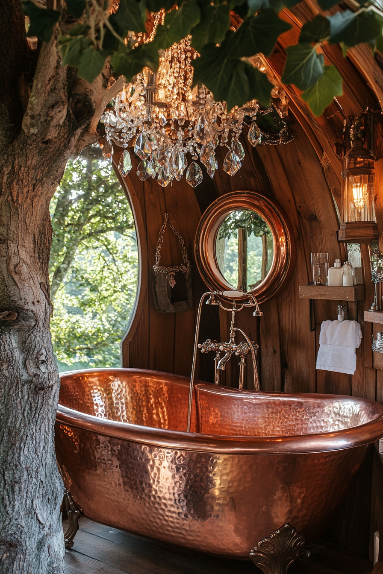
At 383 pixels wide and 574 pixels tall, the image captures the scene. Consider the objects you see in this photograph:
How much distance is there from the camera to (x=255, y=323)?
288cm

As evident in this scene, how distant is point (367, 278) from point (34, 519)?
1.92m

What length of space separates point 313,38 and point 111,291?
4.68 metres

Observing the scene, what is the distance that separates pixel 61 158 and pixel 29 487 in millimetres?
757

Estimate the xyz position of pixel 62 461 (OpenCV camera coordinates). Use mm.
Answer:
(-592, 800, 2117)

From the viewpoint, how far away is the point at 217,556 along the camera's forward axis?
189 centimetres

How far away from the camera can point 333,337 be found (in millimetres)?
2455

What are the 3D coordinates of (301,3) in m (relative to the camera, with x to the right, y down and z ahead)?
(0.37, -0.94, 1.53)

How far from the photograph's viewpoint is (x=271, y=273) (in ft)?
8.87

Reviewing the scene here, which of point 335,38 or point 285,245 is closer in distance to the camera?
point 335,38

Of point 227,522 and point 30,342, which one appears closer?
point 30,342

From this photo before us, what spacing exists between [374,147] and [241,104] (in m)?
1.77

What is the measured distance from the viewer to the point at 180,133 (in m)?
2.17

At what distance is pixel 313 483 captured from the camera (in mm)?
1801

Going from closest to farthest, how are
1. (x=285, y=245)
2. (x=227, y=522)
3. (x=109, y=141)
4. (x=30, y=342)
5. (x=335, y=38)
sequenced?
(x=335, y=38)
(x=30, y=342)
(x=227, y=522)
(x=109, y=141)
(x=285, y=245)

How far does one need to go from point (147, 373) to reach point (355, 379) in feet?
3.97

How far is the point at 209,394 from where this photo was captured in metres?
2.62

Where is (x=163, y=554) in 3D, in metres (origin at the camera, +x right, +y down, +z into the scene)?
(-0.13, 1.28, 2.21)

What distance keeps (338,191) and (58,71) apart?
181 cm

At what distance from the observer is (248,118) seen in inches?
101

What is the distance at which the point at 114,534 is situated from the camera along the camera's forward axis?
238 cm

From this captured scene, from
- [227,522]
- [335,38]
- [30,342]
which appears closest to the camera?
[335,38]

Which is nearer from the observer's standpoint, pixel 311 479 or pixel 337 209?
pixel 311 479
